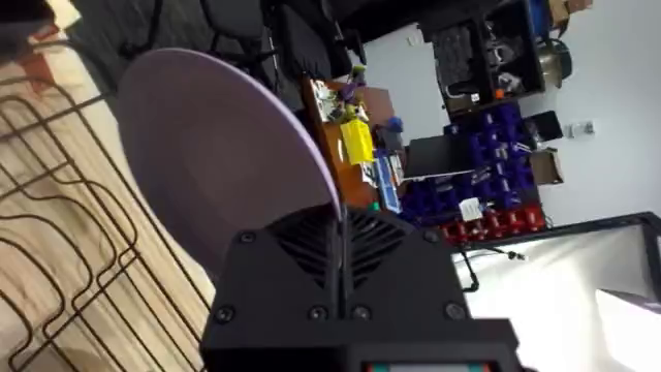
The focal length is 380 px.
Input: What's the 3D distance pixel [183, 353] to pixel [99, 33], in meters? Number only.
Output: 1.497
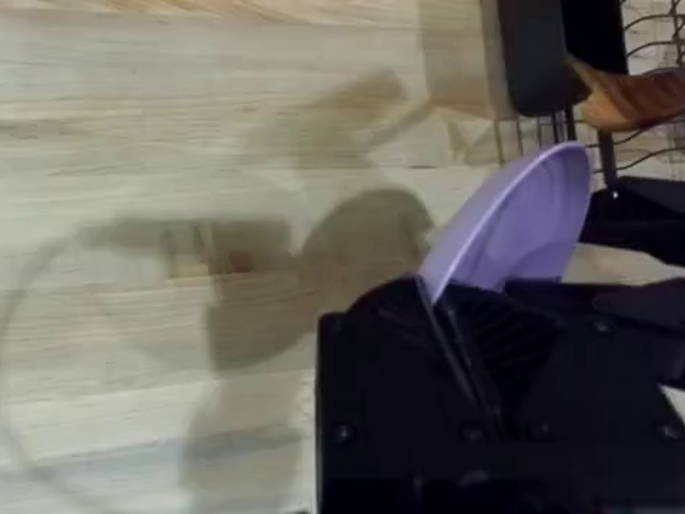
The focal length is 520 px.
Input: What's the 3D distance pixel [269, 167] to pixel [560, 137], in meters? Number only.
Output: 0.318
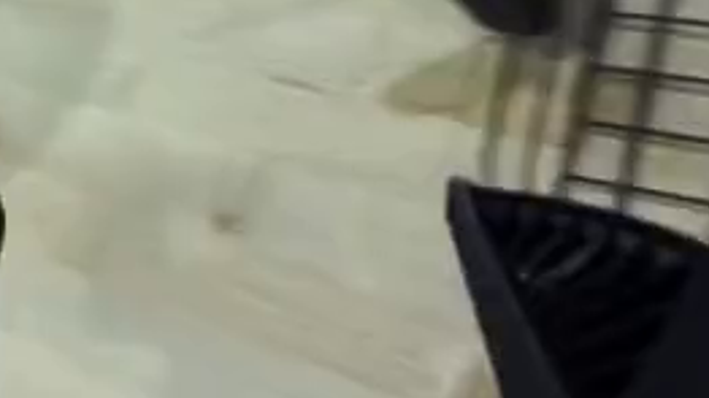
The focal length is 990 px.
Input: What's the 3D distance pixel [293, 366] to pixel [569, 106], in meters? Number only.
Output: 0.183
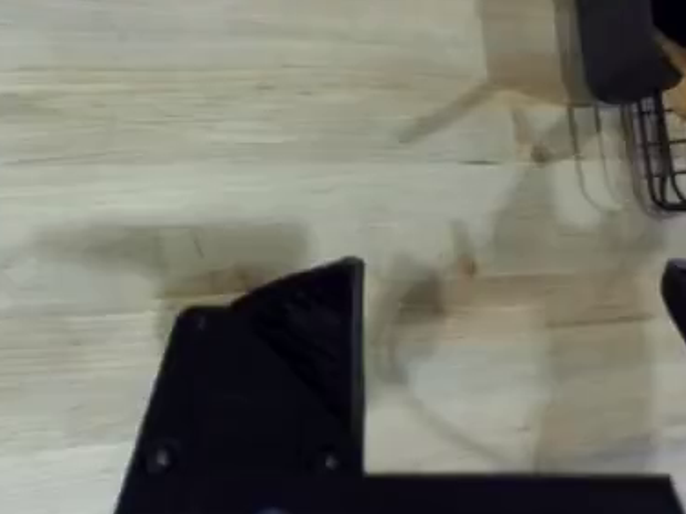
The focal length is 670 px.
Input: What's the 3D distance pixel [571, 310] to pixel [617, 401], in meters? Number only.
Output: 0.086
